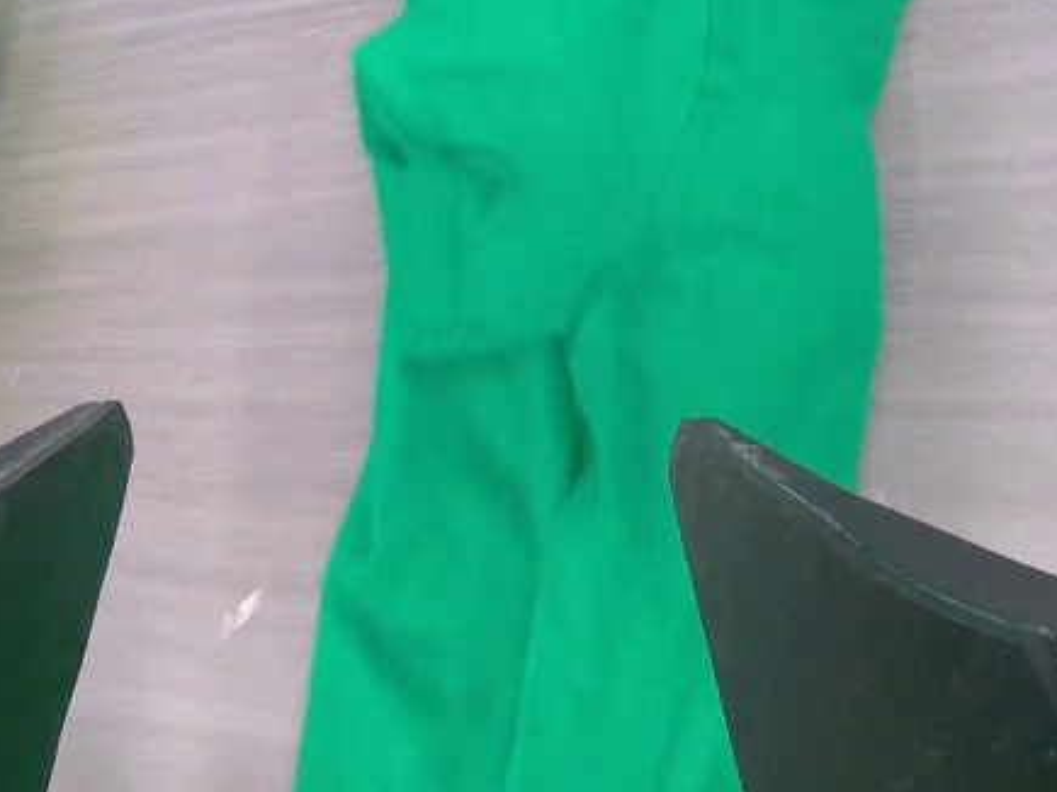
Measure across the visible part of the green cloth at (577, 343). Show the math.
Physical size ≈ 18.3 cm
Edges: (383, 314), (869, 388)
Size in the image = √((869 - 383)² + (388 - 314)²) = 492 px
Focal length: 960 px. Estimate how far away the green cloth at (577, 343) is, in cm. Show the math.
Depth = focal length × physical size / size in the image = 960 × 18.3 / 492 = 35.7 cm
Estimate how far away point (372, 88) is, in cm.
41.9
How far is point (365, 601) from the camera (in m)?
0.374
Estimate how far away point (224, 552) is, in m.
0.412
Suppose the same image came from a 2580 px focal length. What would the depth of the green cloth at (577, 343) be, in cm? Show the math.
Depth = focal length × physical size / size in the image = 2580 × 18.3 / 492 = 96.0 cm
